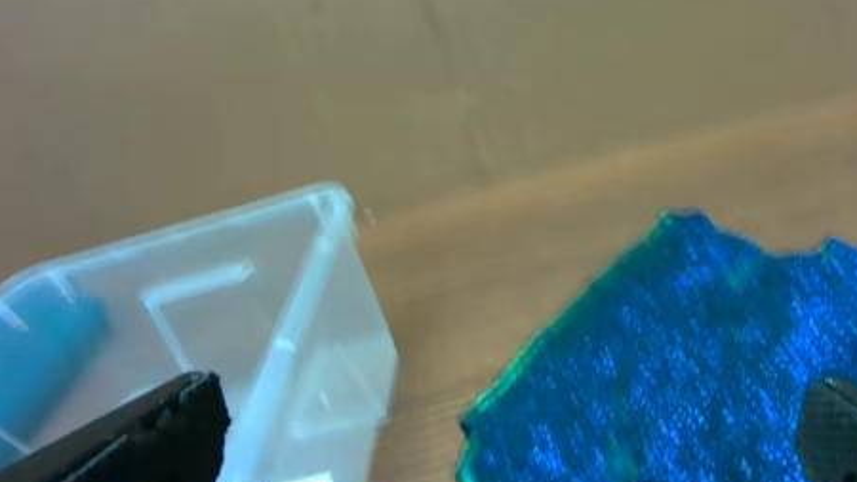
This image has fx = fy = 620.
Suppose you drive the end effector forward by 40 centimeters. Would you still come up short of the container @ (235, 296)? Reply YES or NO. NO
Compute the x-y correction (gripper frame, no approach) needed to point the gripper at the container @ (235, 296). left by 20.3 centimeters / down by 19.3 centimeters
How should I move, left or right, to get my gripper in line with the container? left
